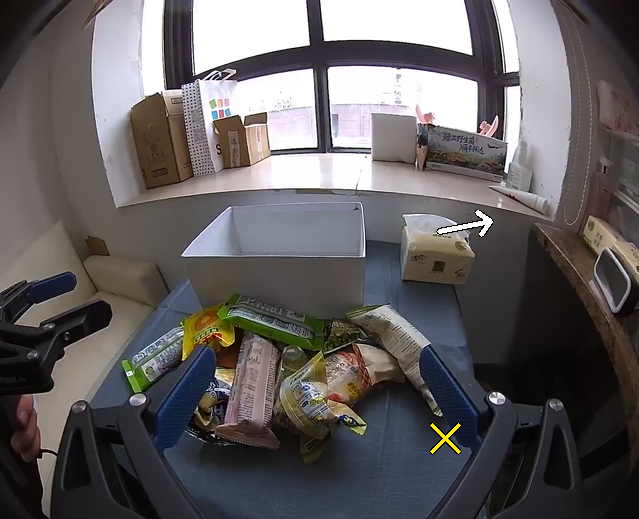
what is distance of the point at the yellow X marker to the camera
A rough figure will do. 21 centimetres or so.
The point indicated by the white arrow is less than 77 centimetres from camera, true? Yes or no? yes
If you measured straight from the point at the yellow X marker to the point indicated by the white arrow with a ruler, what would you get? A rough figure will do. approx 48 centimetres
